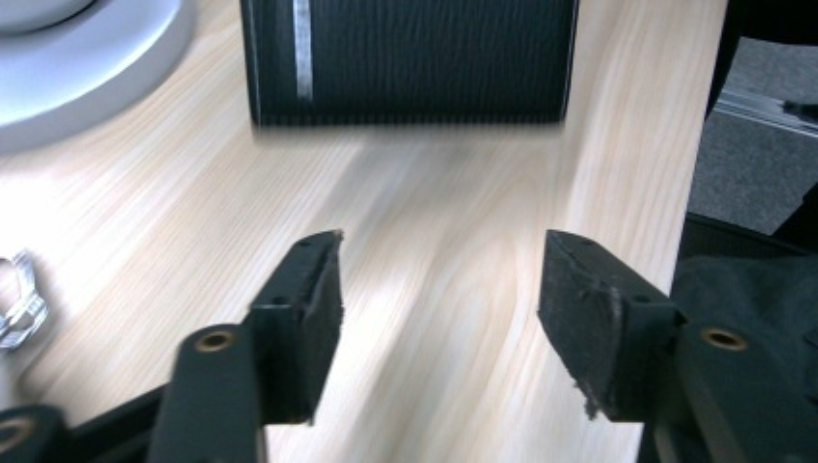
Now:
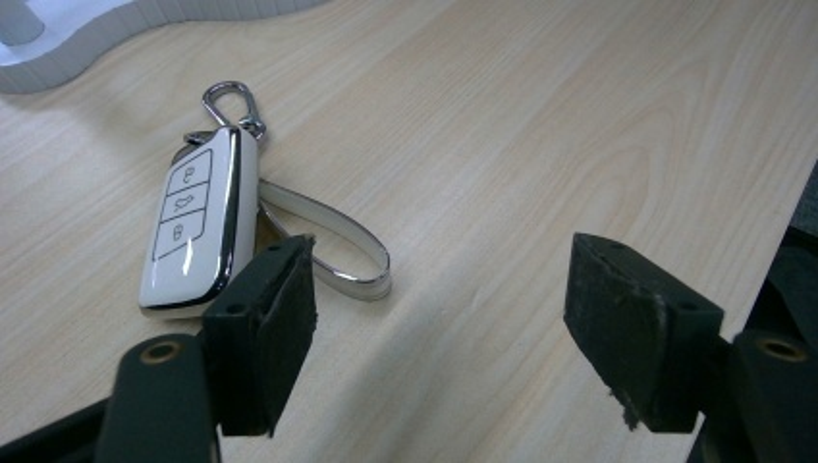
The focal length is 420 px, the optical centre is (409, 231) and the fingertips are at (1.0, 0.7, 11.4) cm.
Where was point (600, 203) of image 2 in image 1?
[468, 321]
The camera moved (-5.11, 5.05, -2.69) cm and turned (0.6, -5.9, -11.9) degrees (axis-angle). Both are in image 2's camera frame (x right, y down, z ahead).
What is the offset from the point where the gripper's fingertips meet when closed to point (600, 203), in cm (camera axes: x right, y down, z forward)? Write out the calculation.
Same point in image 1: (468, 321)
Lens distortion: small
With the camera's turn undone = (468, 321) rotated by (-0.6, 5.9, 11.9) degrees = (492, 342)
Disparity in y = 342 - 203 = 139 px
Pixels from centre = 342 - 231 = 111 px
Depth = (focal length × move down - pixels from centre × move ahead) / disparity = (420 × 5.05 - 111 × (-2.69)) / 139 = (2121 - (-298.59)) / 139 = 2419.59 / 139 = 17.4 cm
Right of the camera = (x - centre x) × depth / focal length = (600 - 409) × 17.4 / 420 = 7.9 cm
Down from the camera = (y - centre y) × depth / focal length = (203 - 231) × 17.4 / 420 = -1.2 cm
From the fingertips = (right, down, depth) - fingertips = (7.9, -1.2, 17.4) - (1.0, 0.7, 11.4) = (6.9, -1.9, 6.0) cm
Between the fingers? no
